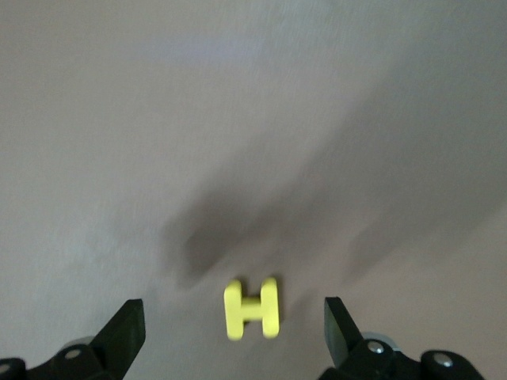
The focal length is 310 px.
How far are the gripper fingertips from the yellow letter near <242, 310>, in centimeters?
Around 0.9 cm, I'd say.
